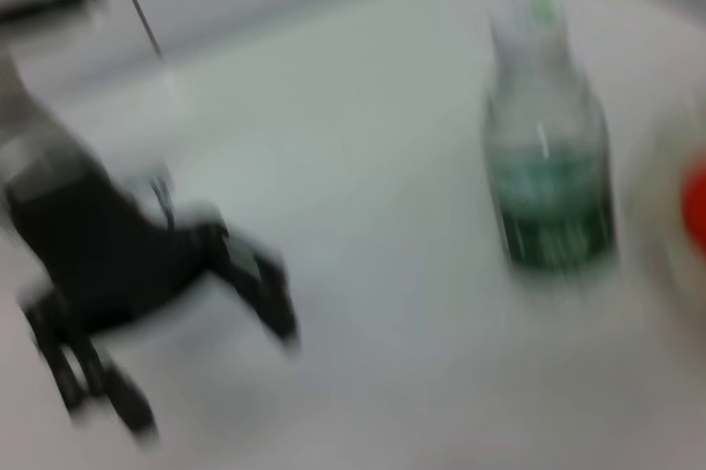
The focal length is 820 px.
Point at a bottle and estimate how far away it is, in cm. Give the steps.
Pixel: (544, 133)
Endpoints: (483, 135), (605, 125)
Span in pixels = sqrt((605 - 483)**2 + (135 - 125)**2) = 122 px
Physical span ~ 5.6 cm
Distance = focal length * physical span / span in pixels = 820 * 5.6 / 122 = 37.6 cm
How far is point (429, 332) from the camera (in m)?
0.446
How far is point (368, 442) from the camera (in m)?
0.399
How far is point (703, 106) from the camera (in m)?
0.463
